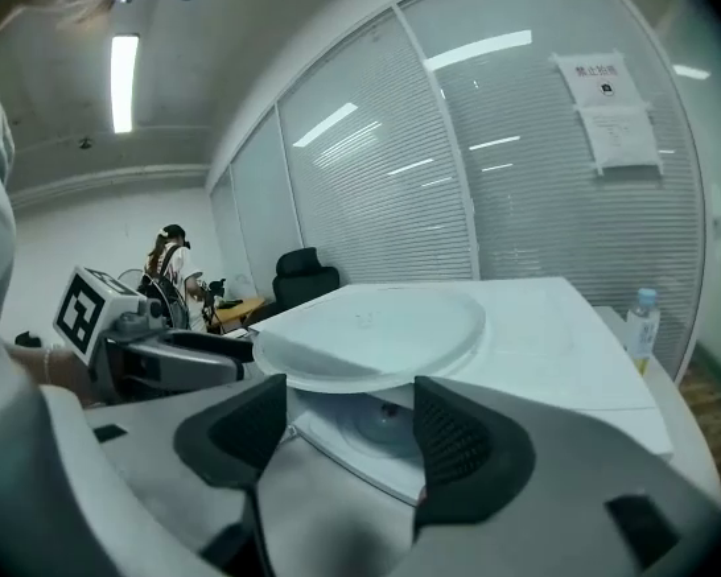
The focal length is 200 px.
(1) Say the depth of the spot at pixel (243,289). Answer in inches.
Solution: Around 92.5 in.
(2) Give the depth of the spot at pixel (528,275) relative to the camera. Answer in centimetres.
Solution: Around 64.6 cm.
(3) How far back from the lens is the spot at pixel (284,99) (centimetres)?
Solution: Around 104.9 cm.
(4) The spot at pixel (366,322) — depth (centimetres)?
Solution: Around 24.1 cm.
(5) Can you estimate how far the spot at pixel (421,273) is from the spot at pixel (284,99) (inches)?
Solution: Around 61.4 in.
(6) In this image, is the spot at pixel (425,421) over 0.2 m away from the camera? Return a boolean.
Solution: False
